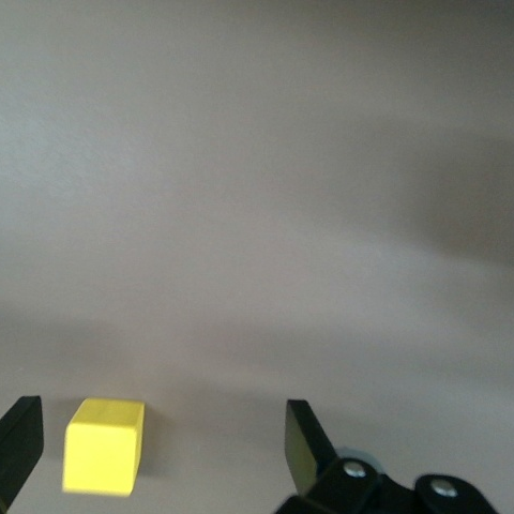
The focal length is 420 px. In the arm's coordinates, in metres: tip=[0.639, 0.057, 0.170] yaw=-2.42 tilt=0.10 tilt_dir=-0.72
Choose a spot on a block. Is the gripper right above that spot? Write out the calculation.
Block: pixel (103, 438)
Spot straight below the gripper: (182, 328)
Offset right in the picture ≈ -0.056 m
Offset up in the picture ≈ -0.069 m
Picture right, in the arm's axes = (cos(yaw), sin(yaw)) = (cos(-2.42), sin(-2.42)) = (-0.751, -0.661)
Picture up, in the arm's axes = (-sin(yaw), cos(yaw)) = (0.661, -0.751)
Move = offset right × picture right + offset up × picture up = -0.056 × (-0.751, -0.661) + (-0.069) × (0.661, -0.751) = (-0.004, 0.089) m
Goal = tip + move = (0.639, 0.057) + (-0.004, 0.089) = (0.635, 0.146) m
Distance to move = √((-0.004)² + 0.089²) = 0.089 m
Lined up (within 0.02 m)? 0.089 ≥ 0.02, so no
